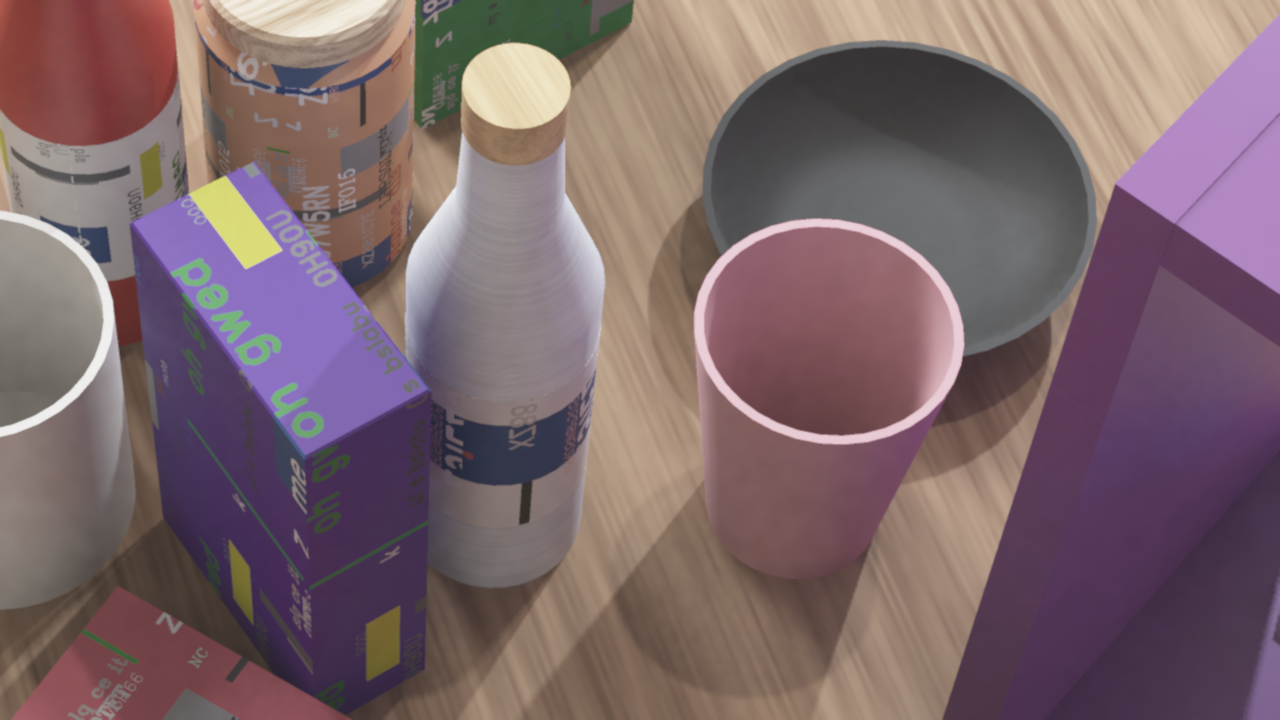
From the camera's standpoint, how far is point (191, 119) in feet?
3.788

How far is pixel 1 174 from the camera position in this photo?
1.135 metres

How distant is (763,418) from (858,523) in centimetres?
7.8

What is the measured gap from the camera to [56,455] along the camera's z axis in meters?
0.977

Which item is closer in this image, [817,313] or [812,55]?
[817,313]

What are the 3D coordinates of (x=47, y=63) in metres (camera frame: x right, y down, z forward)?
(-0.182, -0.091, 0.975)

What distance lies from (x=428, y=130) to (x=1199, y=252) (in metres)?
0.469

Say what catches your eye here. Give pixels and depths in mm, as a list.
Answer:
- box (286, 440): 888 mm
- cup (819, 369): 1068 mm

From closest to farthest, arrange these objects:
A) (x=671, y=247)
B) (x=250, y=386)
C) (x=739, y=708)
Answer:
(x=250, y=386) → (x=739, y=708) → (x=671, y=247)

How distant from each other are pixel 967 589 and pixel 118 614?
0.282 m

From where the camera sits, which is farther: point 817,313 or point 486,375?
point 817,313

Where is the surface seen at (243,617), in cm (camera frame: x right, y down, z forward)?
(-12.9, 8.4, 103.1)

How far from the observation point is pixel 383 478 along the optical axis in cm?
91.9

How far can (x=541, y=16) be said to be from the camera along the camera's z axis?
1151 millimetres

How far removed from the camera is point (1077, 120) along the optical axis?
3.878 feet

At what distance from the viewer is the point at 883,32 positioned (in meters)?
1.199

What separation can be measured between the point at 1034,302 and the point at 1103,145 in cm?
9.4

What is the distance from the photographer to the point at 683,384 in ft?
3.627
